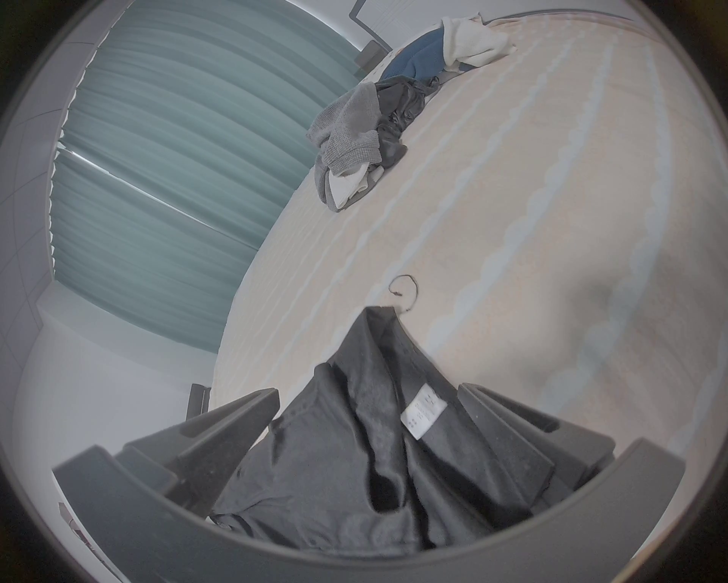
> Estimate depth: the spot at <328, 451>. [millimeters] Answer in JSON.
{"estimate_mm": 135}
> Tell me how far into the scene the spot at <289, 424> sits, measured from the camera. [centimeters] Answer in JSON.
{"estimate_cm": 18.3}
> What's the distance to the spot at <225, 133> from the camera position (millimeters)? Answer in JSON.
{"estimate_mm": 921}
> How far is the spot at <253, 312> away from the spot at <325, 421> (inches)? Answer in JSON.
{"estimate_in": 21.2}
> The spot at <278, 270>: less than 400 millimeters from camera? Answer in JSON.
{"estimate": false}
